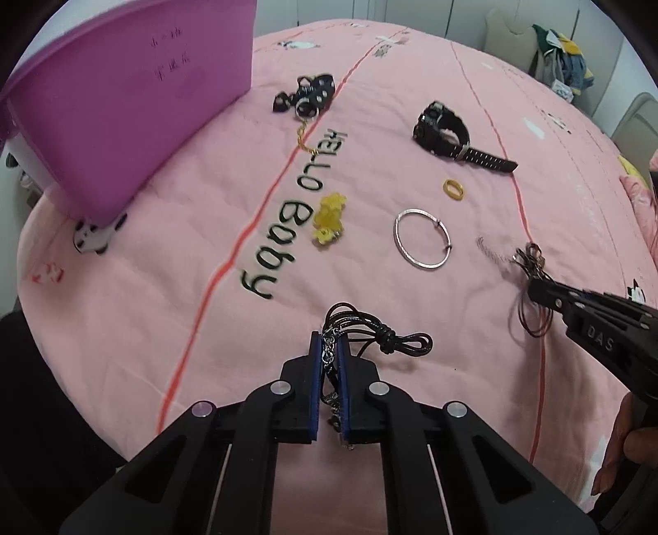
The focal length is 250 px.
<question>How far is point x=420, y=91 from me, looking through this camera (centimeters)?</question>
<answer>31.0 centimeters.</answer>
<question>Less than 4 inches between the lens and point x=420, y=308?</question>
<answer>Nope.</answer>
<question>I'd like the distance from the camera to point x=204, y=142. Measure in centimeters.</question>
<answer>22.1 centimeters.</answer>
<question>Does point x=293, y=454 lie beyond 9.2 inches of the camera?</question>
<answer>Nope.</answer>
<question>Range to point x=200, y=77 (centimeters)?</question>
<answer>17.8 centimeters.</answer>
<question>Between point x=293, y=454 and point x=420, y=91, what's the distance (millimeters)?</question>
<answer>471 millimeters.</answer>
